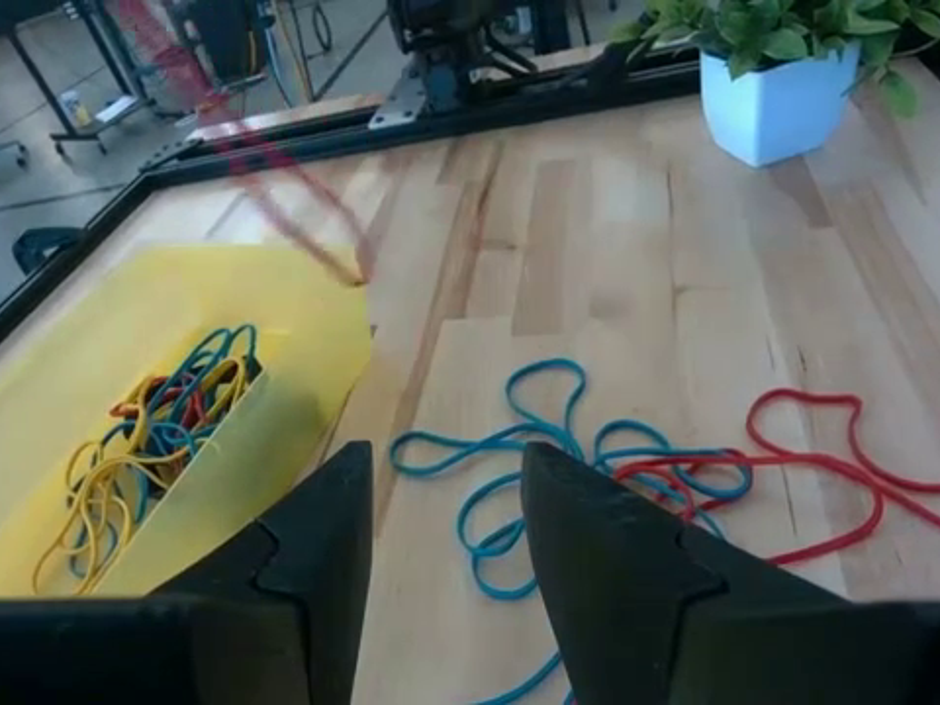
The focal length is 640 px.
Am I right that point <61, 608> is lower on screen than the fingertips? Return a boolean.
True.
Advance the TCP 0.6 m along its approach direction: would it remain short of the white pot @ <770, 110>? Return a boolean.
False
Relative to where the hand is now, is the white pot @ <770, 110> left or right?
Going by the photo, right.
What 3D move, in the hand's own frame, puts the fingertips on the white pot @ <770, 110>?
It's 0.216 m to the right, 0.066 m up and 0.310 m forward in the gripper's frame.
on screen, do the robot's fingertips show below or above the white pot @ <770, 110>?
The robot's fingertips appear below the white pot @ <770, 110> in the photo.
